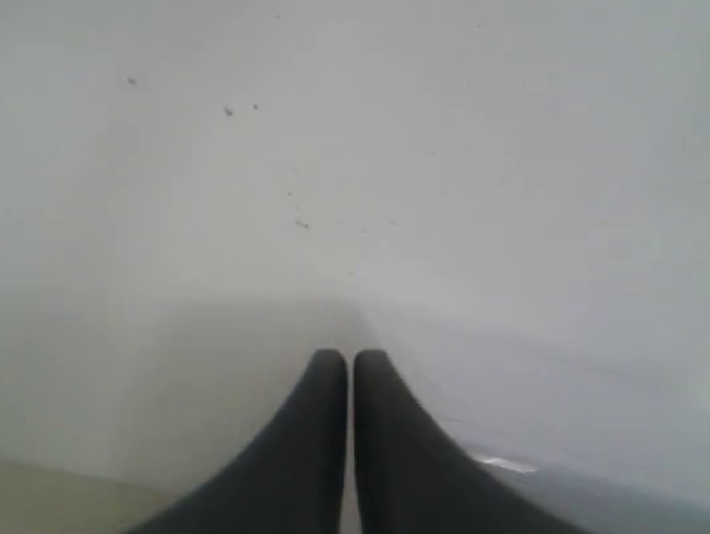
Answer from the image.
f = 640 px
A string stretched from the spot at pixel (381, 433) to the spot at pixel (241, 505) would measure 23 mm.
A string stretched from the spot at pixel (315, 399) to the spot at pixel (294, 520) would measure 34 mm.
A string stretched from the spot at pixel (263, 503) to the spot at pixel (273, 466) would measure 9 mm.
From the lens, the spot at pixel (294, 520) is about 62 mm away.
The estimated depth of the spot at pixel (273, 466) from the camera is 75 mm.
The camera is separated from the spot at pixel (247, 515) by 64 mm.
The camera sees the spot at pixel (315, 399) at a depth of 96 mm.
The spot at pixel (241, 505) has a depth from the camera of 66 mm.
